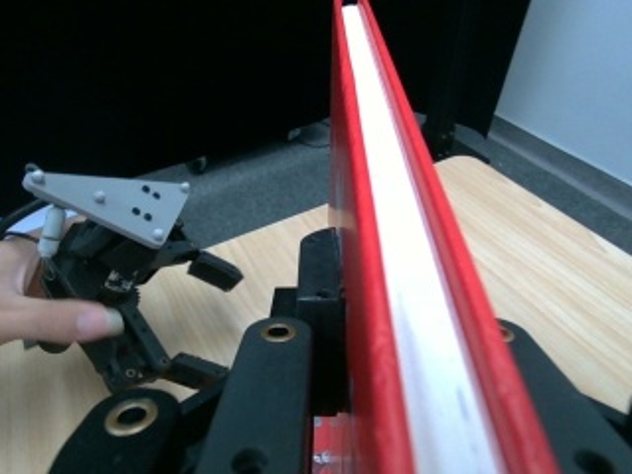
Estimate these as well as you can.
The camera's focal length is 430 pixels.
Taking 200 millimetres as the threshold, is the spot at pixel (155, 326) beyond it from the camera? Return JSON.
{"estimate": true}
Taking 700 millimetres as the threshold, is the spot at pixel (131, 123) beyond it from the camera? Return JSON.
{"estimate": true}
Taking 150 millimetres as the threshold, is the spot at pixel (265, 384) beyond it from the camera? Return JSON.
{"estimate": false}
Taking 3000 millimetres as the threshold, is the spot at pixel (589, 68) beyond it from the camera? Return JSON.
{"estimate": false}
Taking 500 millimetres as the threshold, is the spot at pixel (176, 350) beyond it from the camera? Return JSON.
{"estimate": false}
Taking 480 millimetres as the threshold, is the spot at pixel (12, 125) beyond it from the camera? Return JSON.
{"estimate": true}
